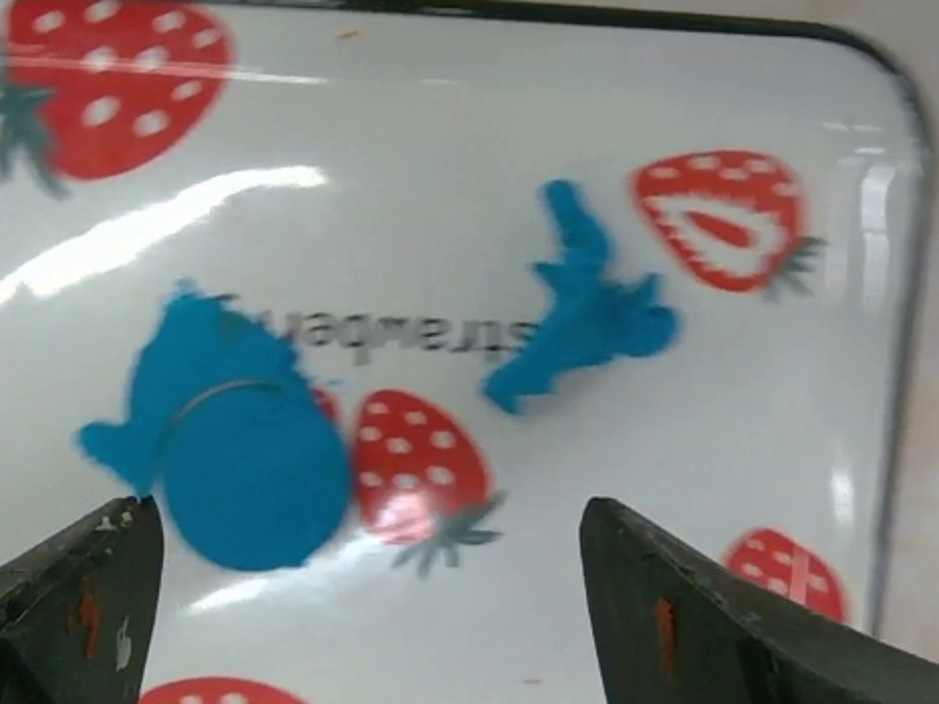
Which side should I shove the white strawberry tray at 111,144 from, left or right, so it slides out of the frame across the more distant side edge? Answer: Left.
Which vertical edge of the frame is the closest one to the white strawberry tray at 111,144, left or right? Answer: Left.
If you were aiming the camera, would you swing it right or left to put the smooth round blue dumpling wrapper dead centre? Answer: Left.
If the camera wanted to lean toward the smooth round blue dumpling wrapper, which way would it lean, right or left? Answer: Left.
